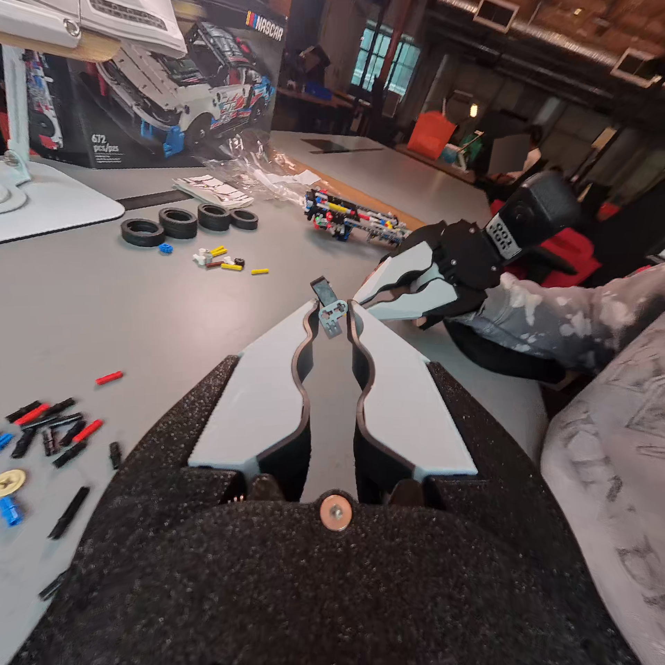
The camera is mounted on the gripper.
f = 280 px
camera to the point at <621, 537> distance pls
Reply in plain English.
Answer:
The range from the camera to the point at <621, 537> is 186 mm.
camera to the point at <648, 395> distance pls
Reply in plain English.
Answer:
The range from the camera to the point at <648, 395> is 221 mm.
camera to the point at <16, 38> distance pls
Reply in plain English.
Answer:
The range from the camera to the point at <16, 38> is 236 mm.
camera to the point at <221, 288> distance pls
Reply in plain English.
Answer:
The range from the camera to the point at <221, 288> is 312 mm.
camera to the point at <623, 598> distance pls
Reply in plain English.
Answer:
The range from the camera to the point at <623, 598> is 169 mm.
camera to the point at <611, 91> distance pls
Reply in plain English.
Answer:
The range from the camera to the point at <611, 91> is 4241 mm.
